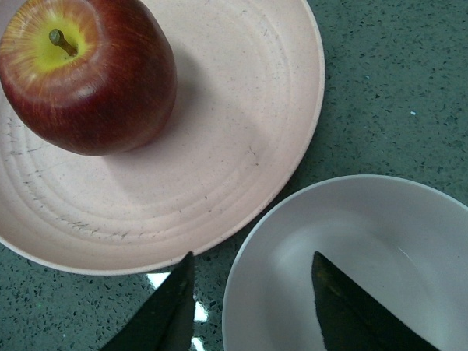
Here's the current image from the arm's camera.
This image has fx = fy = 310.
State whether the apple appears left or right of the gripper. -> left
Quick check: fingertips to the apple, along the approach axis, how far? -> About 53 millimetres.
